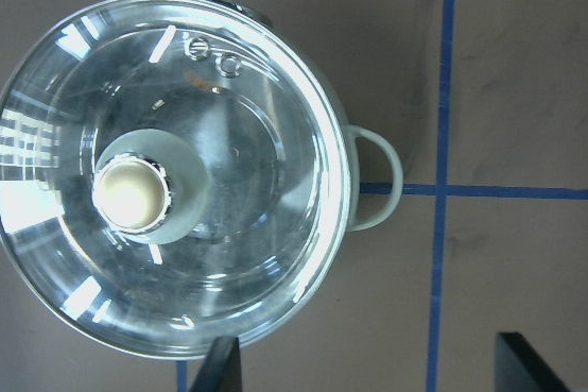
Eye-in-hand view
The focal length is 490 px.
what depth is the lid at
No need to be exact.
27 centimeters.

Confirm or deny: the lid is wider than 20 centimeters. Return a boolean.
True

